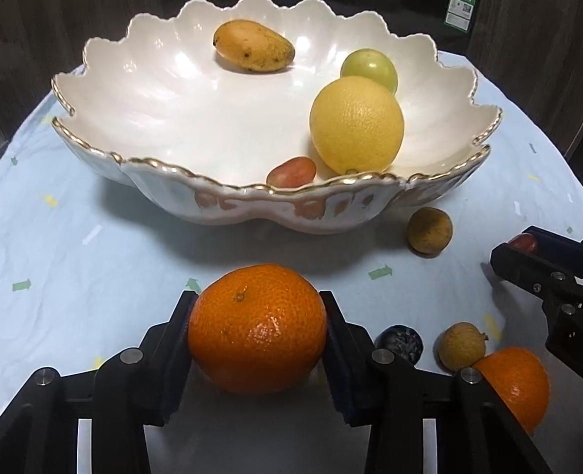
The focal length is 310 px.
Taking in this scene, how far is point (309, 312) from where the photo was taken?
3.66 inches

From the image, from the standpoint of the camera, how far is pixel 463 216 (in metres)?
0.18

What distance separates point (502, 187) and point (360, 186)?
0.19 metres

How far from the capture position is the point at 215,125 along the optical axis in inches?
7.86

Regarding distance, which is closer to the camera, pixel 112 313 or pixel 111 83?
pixel 112 313

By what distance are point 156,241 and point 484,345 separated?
0.16 metres

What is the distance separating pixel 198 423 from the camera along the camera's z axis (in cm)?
10.0

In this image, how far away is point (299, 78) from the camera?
25.1 cm

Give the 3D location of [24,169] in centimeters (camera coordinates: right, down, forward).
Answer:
(-19.3, -4.8, 15.7)

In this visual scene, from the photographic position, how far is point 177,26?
0.22 metres

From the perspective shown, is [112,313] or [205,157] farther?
[205,157]

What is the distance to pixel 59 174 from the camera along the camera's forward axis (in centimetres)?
16.1

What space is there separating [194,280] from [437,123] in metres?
0.18

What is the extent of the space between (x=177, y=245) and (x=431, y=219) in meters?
0.13

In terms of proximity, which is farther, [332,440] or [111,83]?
[111,83]

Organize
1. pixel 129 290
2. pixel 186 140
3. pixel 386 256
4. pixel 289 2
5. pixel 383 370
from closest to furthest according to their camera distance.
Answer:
pixel 383 370 < pixel 129 290 < pixel 386 256 < pixel 186 140 < pixel 289 2

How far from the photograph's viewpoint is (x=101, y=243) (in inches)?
5.49

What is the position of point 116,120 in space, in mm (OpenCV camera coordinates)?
(-109, -73, 161)

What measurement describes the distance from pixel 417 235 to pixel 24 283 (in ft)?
0.69

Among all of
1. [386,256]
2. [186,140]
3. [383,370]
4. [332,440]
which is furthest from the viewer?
[186,140]

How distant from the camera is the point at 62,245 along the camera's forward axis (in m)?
0.13

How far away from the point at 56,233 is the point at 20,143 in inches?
4.74

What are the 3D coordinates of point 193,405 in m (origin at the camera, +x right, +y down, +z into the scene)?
(-0.036, 0.067, 0.103)
